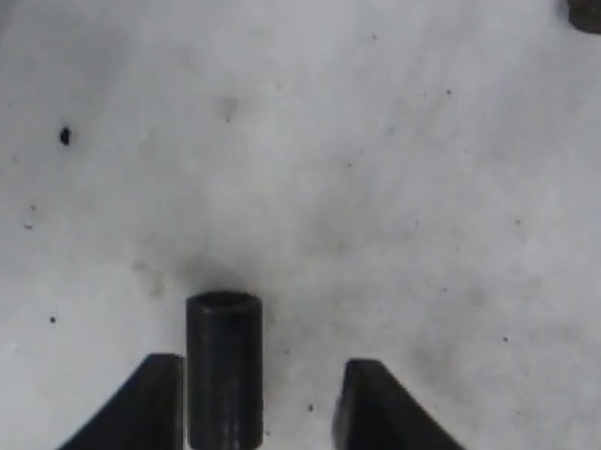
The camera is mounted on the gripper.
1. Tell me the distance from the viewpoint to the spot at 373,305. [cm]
18.3 cm
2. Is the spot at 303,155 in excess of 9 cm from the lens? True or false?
true
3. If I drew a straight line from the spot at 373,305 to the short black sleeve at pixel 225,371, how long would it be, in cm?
4.4 cm
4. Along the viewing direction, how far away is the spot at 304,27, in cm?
16.9 cm
